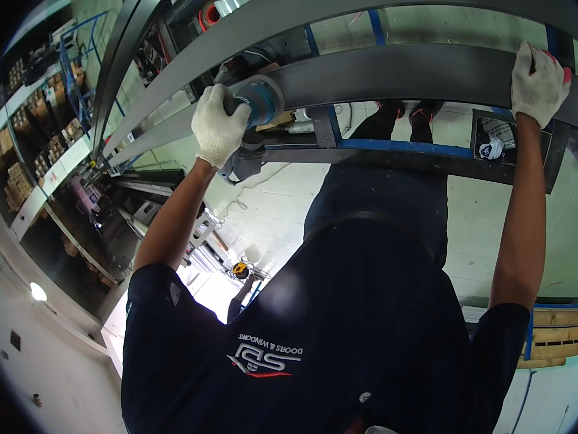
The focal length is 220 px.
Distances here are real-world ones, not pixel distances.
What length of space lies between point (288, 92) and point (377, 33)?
619 millimetres

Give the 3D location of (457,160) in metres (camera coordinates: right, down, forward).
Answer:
(0.365, -0.122, 0.370)

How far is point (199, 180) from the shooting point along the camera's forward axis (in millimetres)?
353

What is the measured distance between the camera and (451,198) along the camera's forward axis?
116.2 centimetres

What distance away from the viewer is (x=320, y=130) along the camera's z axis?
0.516 meters

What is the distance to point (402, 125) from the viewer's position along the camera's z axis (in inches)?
38.54

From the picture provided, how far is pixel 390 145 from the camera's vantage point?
46.6 cm

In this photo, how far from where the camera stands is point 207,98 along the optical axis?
334 mm

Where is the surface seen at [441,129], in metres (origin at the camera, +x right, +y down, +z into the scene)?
(0.829, -0.480, 0.939)

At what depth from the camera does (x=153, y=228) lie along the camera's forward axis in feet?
0.995

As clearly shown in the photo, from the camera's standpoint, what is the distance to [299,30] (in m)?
0.343

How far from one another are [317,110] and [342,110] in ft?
2.621

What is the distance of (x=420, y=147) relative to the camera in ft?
1.394

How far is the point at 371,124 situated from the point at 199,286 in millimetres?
5436

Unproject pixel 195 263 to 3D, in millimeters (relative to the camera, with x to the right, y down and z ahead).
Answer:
(-2102, 1037, 4610)
